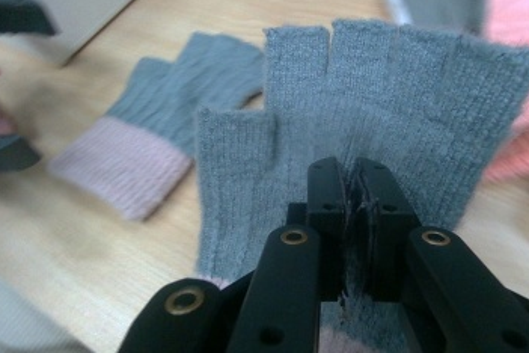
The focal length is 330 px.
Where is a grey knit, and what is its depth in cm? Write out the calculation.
Position in the image: (406, 98)
Opposite edges: (198, 150), (493, 150)
Apparent size = 493 - 198 = 295 px
True size ≈ 9.4 cm
Distance from the camera = focal length · true size / apparent size = 330 · 9.4 / 295 = 10.5 cm
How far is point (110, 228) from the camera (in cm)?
20.6
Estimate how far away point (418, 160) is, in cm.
10.1
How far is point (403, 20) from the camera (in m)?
0.225
